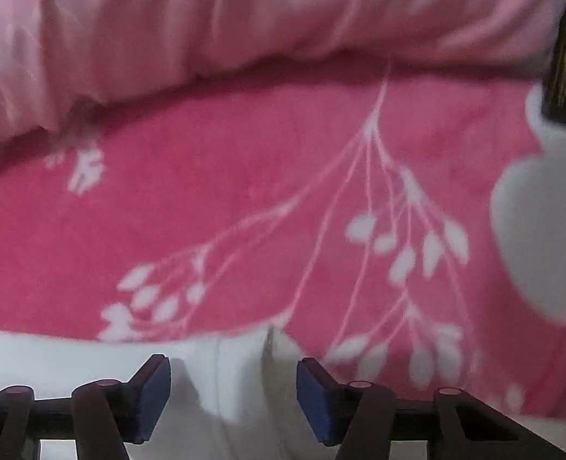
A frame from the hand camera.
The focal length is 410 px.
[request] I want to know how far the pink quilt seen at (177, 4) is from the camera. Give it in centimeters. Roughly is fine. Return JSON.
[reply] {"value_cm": 18}
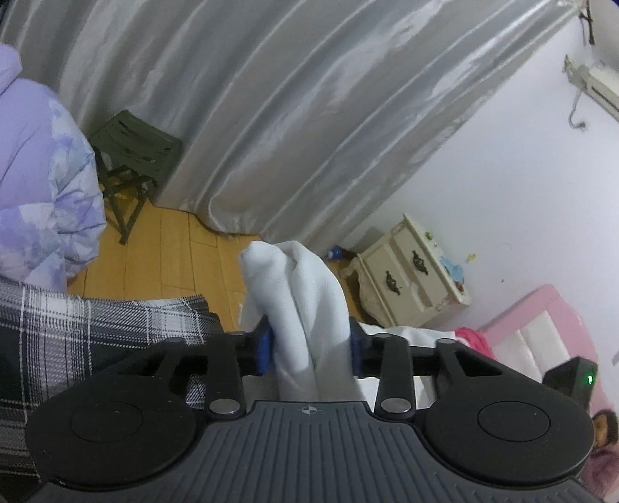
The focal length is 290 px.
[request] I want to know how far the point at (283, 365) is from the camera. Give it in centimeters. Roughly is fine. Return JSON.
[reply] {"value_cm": 11}
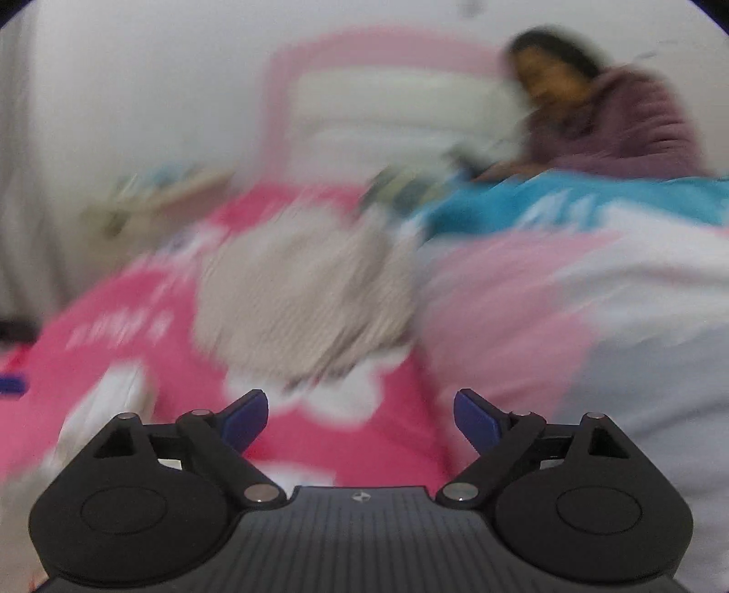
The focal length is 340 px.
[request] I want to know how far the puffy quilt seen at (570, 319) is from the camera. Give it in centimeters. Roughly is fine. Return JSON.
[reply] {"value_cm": 13}
